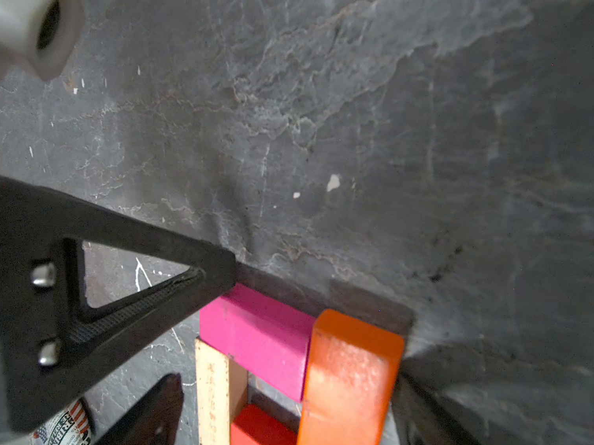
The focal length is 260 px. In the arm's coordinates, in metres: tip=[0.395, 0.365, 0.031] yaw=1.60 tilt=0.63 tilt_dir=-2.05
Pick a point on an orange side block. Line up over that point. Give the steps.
Orange side block: pixel (356, 353)
Spot straight below the gripper: (301, 377)
Gap right in the image ≈ 0.021 m
Gap up in the image ≈ 0.016 m
Image right, in the arm's axes = (cos(yaw), sin(yaw)) = (cos(1.60), sin(1.60)) = (-0.029, 1.000)
Image up, in the arm's axes = (-sin(yaw), cos(yaw)) = (-1.000, -0.029)
Move = gap right × image right + gap up × image up = 0.021 × (-0.029, 1.000) + 0.016 × (-1.000, -0.029) = (-0.017, 0.021) m
Goal = tip + move = (0.395, 0.365) + (-0.017, 0.021) = (0.378, 0.386) m
Distance to move = √((-0.017)² + 0.021²) = 0.027 m
Lined up already (within 0.02 m)? 0.027 ≥ 0.02, so no
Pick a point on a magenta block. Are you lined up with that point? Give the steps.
Magenta block: pixel (251, 327)
Spot straight below the gripper: (301, 377)
Gap right in the image ≈ -0.024 m
Gap up in the image ≈ 0.012 m
Image right, in the arm's axes = (cos(yaw), sin(yaw)) = (cos(1.60), sin(1.60)) = (-0.029, 1.000)
Image up, in the arm's axes = (-sin(yaw), cos(yaw)) = (-1.000, -0.029)
Move = gap right × image right + gap up × image up = -0.024 × (-0.029, 1.000) + 0.012 × (-1.000, -0.029) = (-0.011, -0.024) m
Goal = tip + move = (0.395, 0.365) + (-0.011, -0.024) = (0.384, 0.341) m
Distance to move = √((-0.011)² + (-0.024)²) = 0.026 m
Lined up (within 0.02 m)? 0.026 ≥ 0.02, so no
